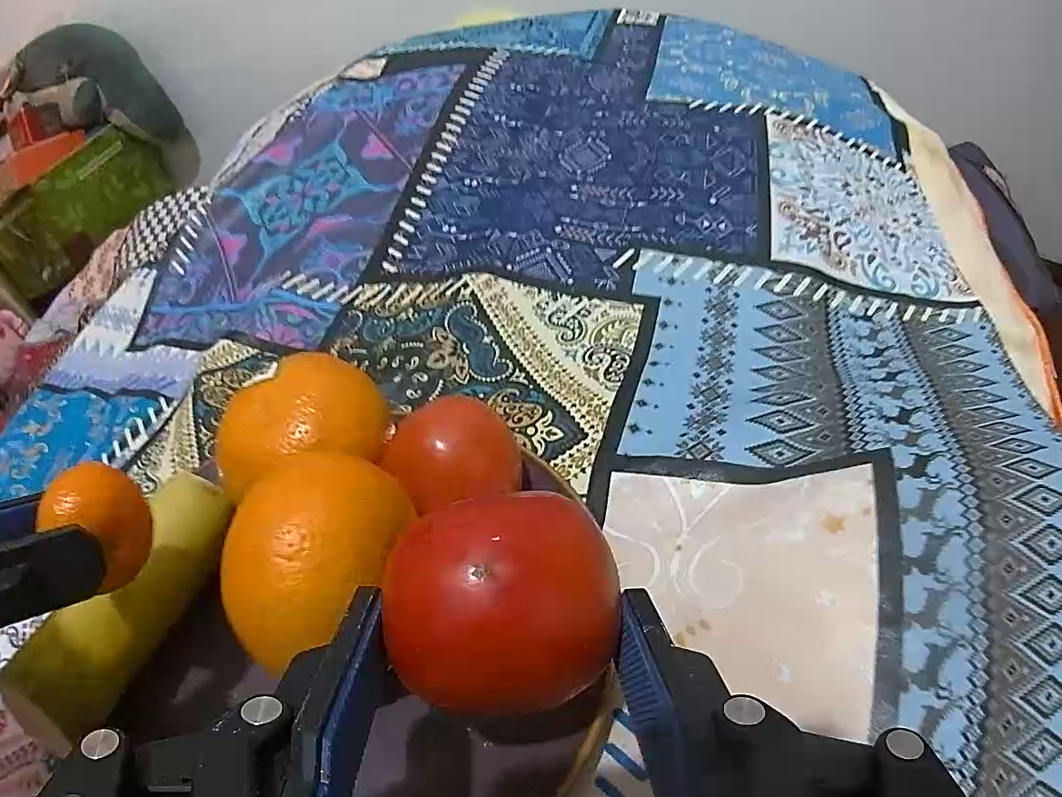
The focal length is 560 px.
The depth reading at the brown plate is 12.8 centimeters.
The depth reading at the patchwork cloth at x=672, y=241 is 26.0 centimeters.
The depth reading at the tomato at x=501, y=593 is 9.4 centimeters.
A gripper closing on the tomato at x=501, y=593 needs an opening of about 4.5 centimeters.
